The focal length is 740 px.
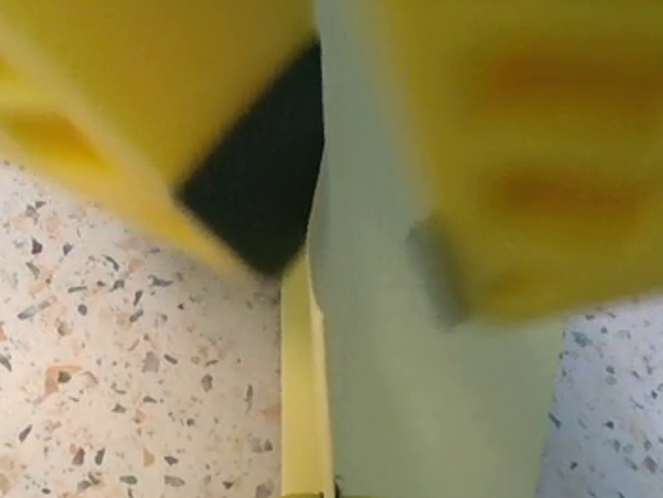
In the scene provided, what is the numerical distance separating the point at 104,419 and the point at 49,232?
0.034m

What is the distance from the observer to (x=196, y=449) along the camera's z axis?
121 mm

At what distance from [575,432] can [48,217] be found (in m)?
0.110

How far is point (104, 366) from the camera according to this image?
121 mm

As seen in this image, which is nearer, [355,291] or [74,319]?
[74,319]

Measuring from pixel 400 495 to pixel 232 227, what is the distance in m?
0.075

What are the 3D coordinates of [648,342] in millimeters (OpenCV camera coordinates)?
(72, 21, 168)

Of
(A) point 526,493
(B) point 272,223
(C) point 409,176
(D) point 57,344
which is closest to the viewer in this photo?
(B) point 272,223

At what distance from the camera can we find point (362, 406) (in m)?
0.136

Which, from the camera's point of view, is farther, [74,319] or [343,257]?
[343,257]

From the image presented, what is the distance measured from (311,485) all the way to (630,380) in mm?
79

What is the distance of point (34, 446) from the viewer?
0.367ft

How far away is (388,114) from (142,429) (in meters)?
0.089

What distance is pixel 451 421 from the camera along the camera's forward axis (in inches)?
5.53

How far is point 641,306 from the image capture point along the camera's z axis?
172 mm

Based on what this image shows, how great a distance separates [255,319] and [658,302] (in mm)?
100

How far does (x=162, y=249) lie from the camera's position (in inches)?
5.25

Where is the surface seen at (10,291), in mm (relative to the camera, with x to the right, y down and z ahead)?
(-53, 7, 120)

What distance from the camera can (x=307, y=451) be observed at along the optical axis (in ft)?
0.413

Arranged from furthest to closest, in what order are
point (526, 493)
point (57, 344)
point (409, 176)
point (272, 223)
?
point (409, 176) → point (526, 493) → point (57, 344) → point (272, 223)

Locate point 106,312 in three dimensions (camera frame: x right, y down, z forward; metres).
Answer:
(-0.038, 0.011, 0.125)

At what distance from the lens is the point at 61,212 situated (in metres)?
0.129

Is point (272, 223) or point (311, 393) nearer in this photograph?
point (272, 223)
